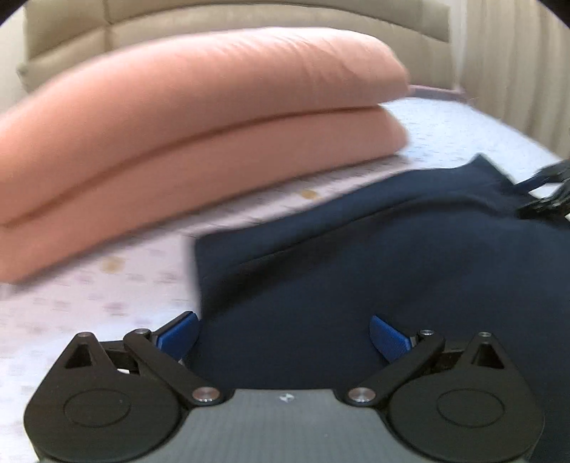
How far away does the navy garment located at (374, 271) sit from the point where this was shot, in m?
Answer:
Approx. 0.174 meters.
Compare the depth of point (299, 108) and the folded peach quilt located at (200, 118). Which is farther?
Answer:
Point (299, 108).
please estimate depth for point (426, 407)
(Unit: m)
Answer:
Approx. 0.048 meters.
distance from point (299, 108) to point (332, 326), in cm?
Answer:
Approx. 23.5 centimeters.
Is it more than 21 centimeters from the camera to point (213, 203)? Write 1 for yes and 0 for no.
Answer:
1
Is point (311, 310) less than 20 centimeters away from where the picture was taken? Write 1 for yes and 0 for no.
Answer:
1
